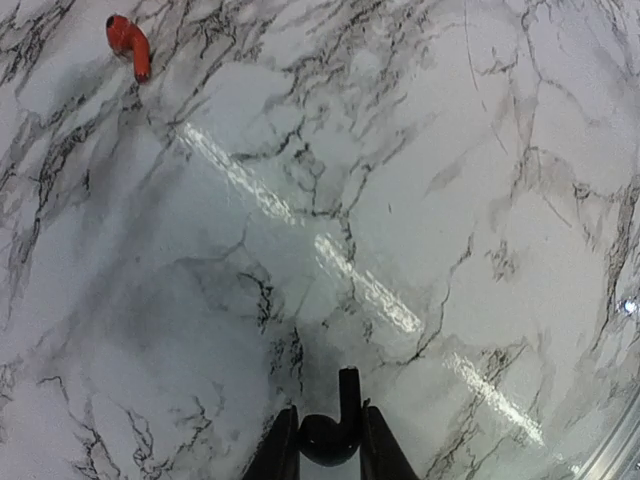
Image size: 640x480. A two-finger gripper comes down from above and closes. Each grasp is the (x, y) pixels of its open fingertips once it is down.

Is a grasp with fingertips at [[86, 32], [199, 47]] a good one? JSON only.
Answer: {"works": true}

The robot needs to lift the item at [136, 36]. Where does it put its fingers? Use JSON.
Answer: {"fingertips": [[96, 73], [164, 15]]}

